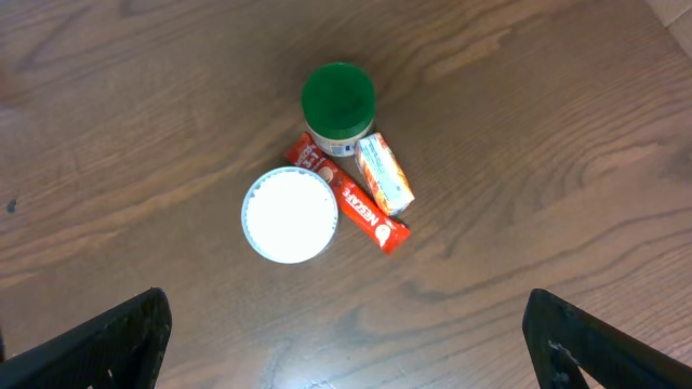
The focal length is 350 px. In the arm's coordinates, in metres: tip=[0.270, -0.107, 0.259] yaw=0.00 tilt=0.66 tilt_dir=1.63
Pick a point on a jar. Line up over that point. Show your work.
Jar: at (337, 99)
Spot straight below the gripper: (355, 287)
Gap right in the image ≈ -0.014 m
Gap up in the image ≈ 0.160 m
Image right, in the arm's axes = (cos(yaw), sin(yaw)) = (cos(0.00), sin(0.00)) = (1.000, 0.000)
Image up, in the arm's axes = (-sin(yaw), cos(yaw)) = (0.000, 1.000)
Move = gap right × image right + gap up × image up = -0.014 × (1.000, 0.000) + 0.160 × (0.000, 1.000) = (-0.014, 0.160) m
New position = tip + move = (0.270, -0.107) + (-0.014, 0.160) = (0.256, 0.053) m
Length of the move = √((-0.014)² + 0.160²) = 0.161 m
Lined up before moving (within 0.02 m)? 0.161 ≥ 0.02, so no
